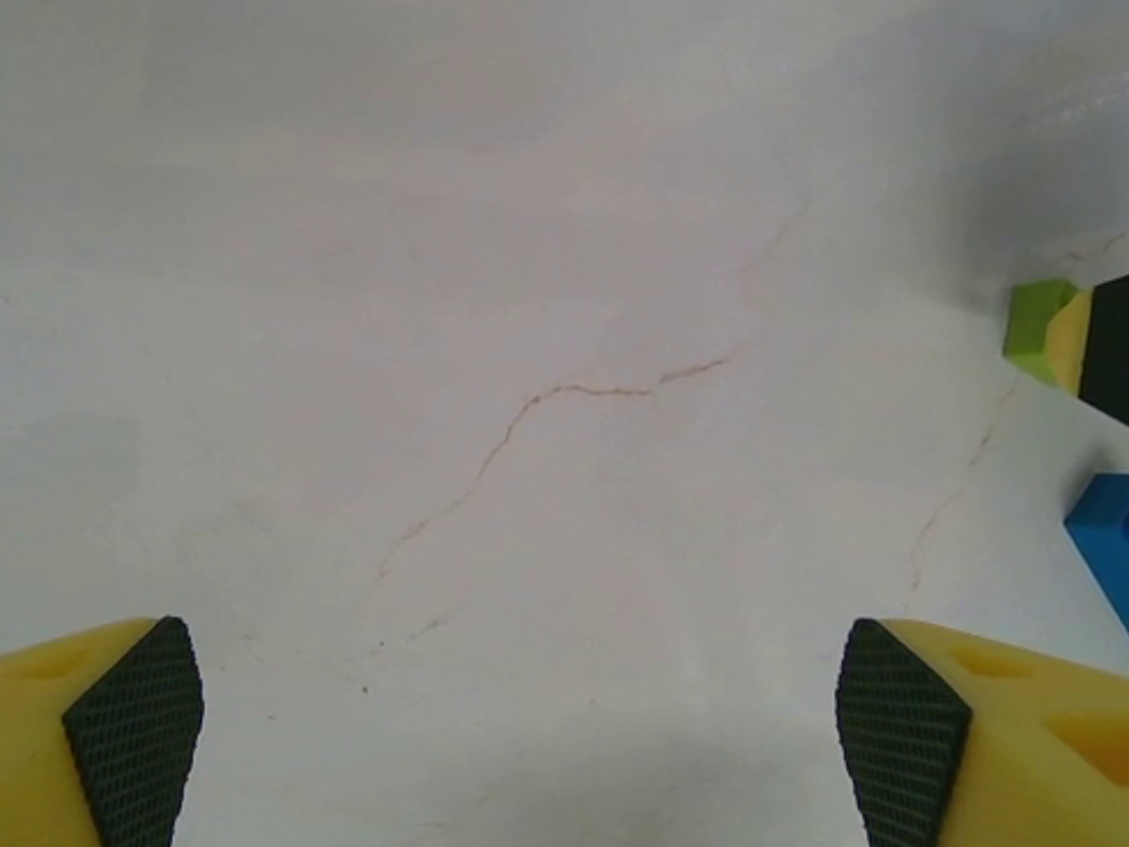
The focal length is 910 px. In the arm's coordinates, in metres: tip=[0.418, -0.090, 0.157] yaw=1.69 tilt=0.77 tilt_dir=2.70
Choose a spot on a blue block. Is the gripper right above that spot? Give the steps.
Blue block: at (1125, 530)
Where the gripper would land: (257, 570)
Gap right in the picture: about 0.310 m
Gap up in the picture: about 0.001 m
Picture right, in the arm's axes = (cos(yaw), sin(yaw)) = (cos(1.69), sin(1.69)) = (-0.119, 0.993)
Picture up, in the arm's axes = (-sin(yaw), cos(yaw)) = (-0.993, -0.119)
Move = gap right * picture right + gap up * picture up = 0.310 * (-0.119, 0.993) + 0.001 * (-0.993, -0.119) = (-0.038, 0.308) m
Goal = tip + move = (0.418, -0.090) + (-0.038, 0.308) = (0.380, 0.218) m
Distance to move = sqrt((-0.038)^2 + 0.308^2) = 0.310 m
Lined up (within 0.02 m)? 0.310 >= 0.02, so no
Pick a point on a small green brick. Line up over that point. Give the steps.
Small green brick: at (1038, 300)
Where the gripper would land: (257, 570)
Gap right in the picture: about 0.284 m
Gap up in the picture: about 0.087 m
Picture right, in the arm's axes = (cos(yaw), sin(yaw)) = (cos(1.69), sin(1.69)) = (-0.119, 0.993)
Picture up, in the arm's axes = (-sin(yaw), cos(yaw)) = (-0.993, -0.119)
Move = gap right * picture right + gap up * picture up = 0.284 * (-0.119, 0.993) + 0.087 * (-0.993, -0.119) = (-0.120, 0.272) m
Goal = tip + move = (0.418, -0.090) + (-0.120, 0.272) = (0.298, 0.182) m
Distance to move = sqrt((-0.120)^2 + 0.272^2) = 0.297 m
Already lined up (within 0.02 m)? 0.297 >= 0.02, so no
